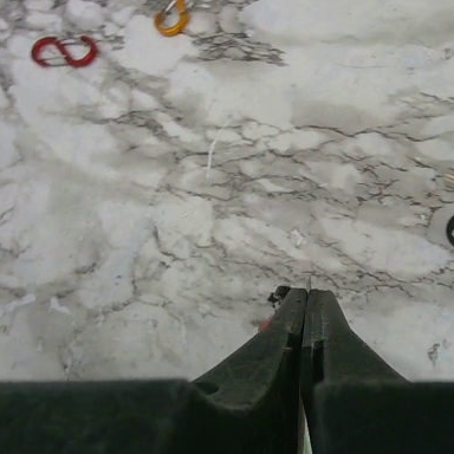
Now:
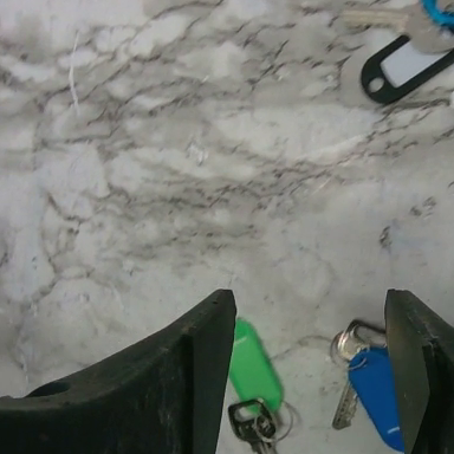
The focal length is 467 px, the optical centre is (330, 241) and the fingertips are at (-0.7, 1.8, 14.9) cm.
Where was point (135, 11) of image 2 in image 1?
[283, 118]
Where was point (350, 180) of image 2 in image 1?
[417, 298]
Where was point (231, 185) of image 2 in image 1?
[317, 271]
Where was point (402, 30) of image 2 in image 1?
out of view
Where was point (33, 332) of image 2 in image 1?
[90, 339]
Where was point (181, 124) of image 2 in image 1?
[291, 211]
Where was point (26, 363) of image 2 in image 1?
[71, 366]
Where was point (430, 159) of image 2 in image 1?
out of view
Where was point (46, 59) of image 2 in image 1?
[196, 127]
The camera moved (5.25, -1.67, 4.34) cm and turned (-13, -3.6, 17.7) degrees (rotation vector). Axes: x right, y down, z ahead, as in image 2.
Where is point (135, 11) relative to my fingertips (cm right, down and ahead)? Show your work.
Match in image 1: (283, 118)
Lens distortion: small
With the camera's turn undone = (283, 118) rotated by (13, 3.6, -17.7) degrees = (254, 16)
Parallax in x = 254 − 135 = 119 px
Pixels from centre = 254 − 330 = -76 px
Depth = (focal length × move right − pixels from centre × move ahead) ÷ parallax = (467 × 5.25 − (-76) × 4.34) ÷ 119 = (2451.75 − (-329.84)) ÷ 119 = 2781.59 ÷ 119 = 23.4 cm
Right of the camera ≈ -9.9 cm
Down from the camera ≈ -11.7 cm
Offset = (right, down, depth) − fingertips = (-9.9, -11.7, 23.4) − (-0.7, 1.8, 14.9) = (-9.2, -13.5, 8.5) cm
Between the fingers? no
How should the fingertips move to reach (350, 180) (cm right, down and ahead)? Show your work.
Match in image 1: (417, 298)
Lens distortion: small
With the camera's turn undone = (417, 298) rotated by (13, 3.6, -17.7) degrees = (445, 159)
Parallax in x = 445 − 350 = 95 px
Pixels from centre = 445 − 330 = 115 px
Depth = (focal length × move right − pixels from centre × move ahead) ÷ parallax = (467 × 5.25 − 115 × 4.34) ÷ 95 = (2451.75 − 499.1) ÷ 95 = 1952.65 ÷ 95 = 20.6 cm
Right of the camera = (x − centre x) × depth ÷ focal length = (350 − 330) × 20.6 ÷ 467 = 0.9 cm
Down from the camera = (y − centre y) × depth ÷ focal length = (180 − 241) × 20.6 ÷ 467 = -2.7 cm
Offset = (right, down, depth) − fingertips = (0.9, -2.7, 20.6) − (-0.7, 1.8, 14.9) = (1.6, -4.5, 5.7) cm
Between the fingers? no
